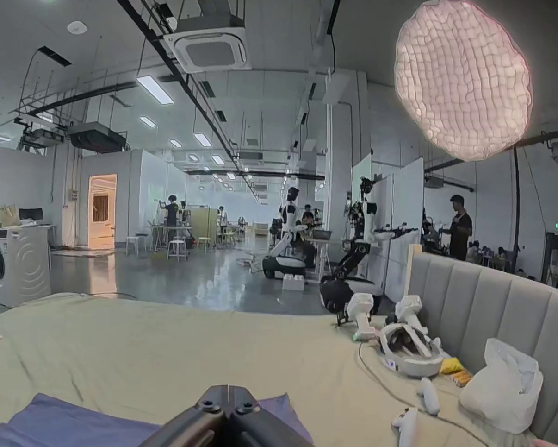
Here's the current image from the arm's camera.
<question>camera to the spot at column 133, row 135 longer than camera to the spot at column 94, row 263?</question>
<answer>yes</answer>
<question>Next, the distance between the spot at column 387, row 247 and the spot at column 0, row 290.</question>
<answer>16.0 feet</answer>
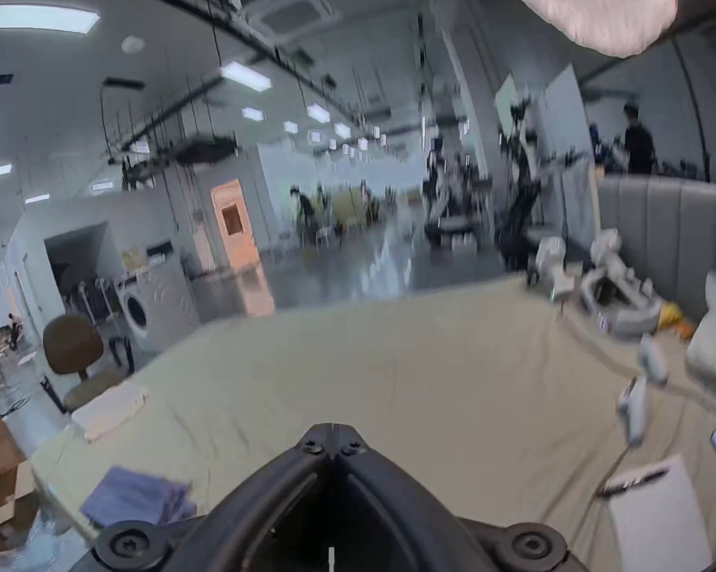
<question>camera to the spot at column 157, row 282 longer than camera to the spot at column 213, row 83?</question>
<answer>no</answer>
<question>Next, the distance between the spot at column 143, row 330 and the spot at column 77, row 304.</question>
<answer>16.1 feet</answer>
